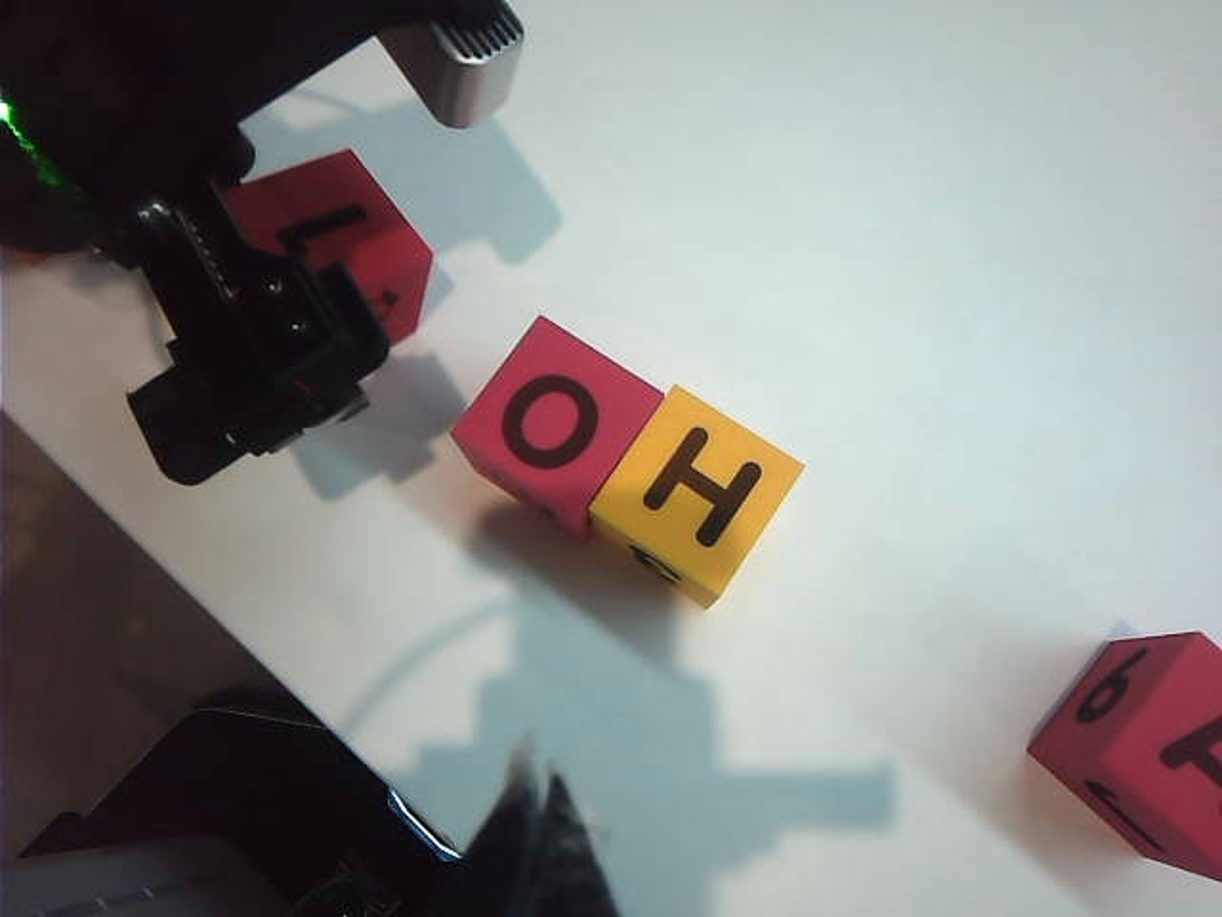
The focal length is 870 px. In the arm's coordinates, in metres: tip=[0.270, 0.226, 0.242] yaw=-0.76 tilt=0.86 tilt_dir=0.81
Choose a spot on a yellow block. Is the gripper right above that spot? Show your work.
Yellow block: at (694, 491)
Spot straight below the gripper: (600, 753)
Error right in the image ≈ 0.029 m
Error up in the image ≈ 0.078 m
Image right, in the arm's axes = (cos(yaw), sin(yaw)) = (cos(-0.76), sin(-0.76)) = (0.725, -0.689)
Image up, in the arm's axes = (-sin(yaw), cos(yaw)) = (0.689, 0.725)
Move = error right · image right + error up · image up = 0.029 · (0.725, -0.689) + 0.078 · (0.689, 0.725) = (0.075, 0.037) m
New position = tip + move = (0.270, 0.226) + (0.075, 0.037) = (0.345, 0.263) m
Length of the move = √(0.075² + 0.037²) = 0.084 m
Lined up (within 0.02 m)? 0.084 ≥ 0.02, so no
